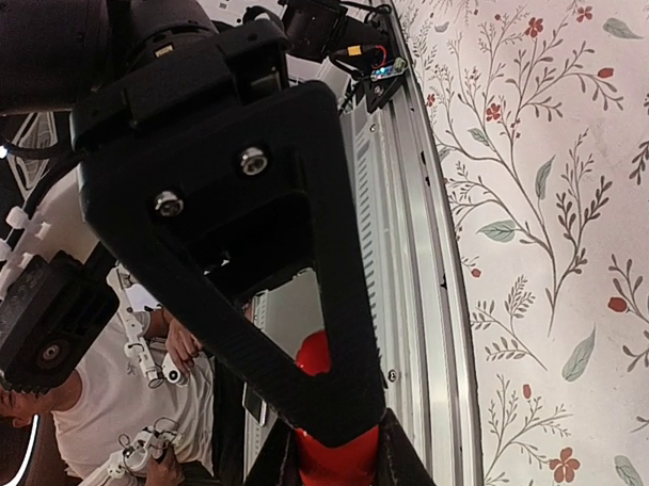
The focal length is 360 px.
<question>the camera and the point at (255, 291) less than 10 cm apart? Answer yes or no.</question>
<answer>no</answer>
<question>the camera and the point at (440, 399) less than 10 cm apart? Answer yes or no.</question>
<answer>no</answer>
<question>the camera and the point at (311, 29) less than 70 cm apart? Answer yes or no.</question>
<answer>yes</answer>
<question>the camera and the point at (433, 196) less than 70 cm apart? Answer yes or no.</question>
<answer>yes</answer>
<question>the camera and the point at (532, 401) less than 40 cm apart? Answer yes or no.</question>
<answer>yes</answer>
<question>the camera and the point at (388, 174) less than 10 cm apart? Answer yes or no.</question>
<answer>no</answer>
